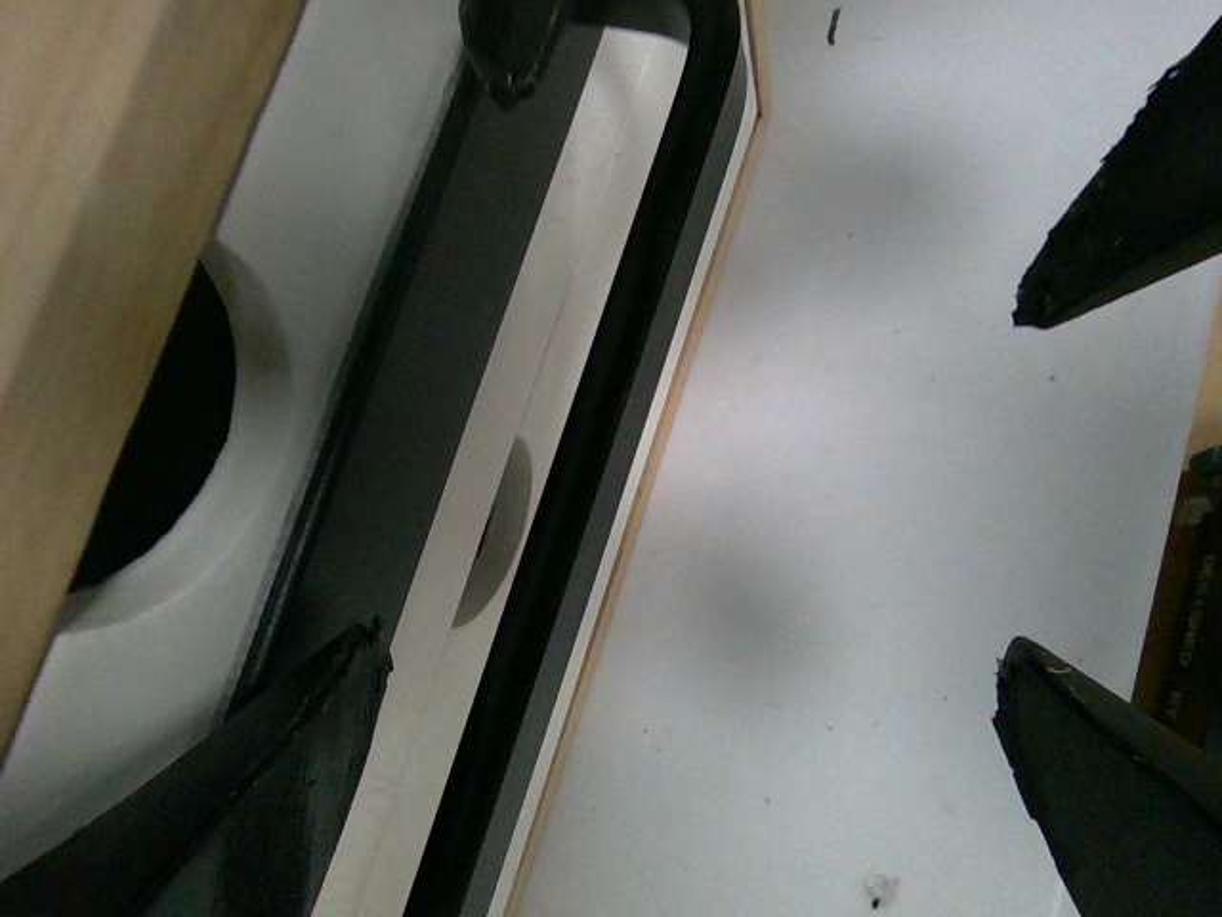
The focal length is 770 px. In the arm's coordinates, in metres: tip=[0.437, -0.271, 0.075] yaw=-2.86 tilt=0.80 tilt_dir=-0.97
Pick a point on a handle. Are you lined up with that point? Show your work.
Handle: pixel (610, 383)
Going straight down, the gripper lands at: (775, 641)
Error right in the image ≈ -0.011 m
Error up in the image ≈ 0.037 m
Image right, in the arm's axes = (cos(yaw), sin(yaw)) = (cos(-2.86), sin(-2.86)) = (-0.961, -0.278)
Image up, in the arm's axes = (-sin(yaw), cos(yaw)) = (0.278, -0.961)
Move = error right × image right + error up × image up = -0.011 × (-0.961, -0.278) + 0.037 × (0.278, -0.961) = (0.021, -0.032) m
Goal = tip + move = (0.437, -0.271) + (0.021, -0.032) = (0.458, -0.303) m
Length of the move = √(0.021² + (-0.032)²) = 0.038 m
Lined up (within 0.02 m)? 0.038 ≥ 0.02, so no
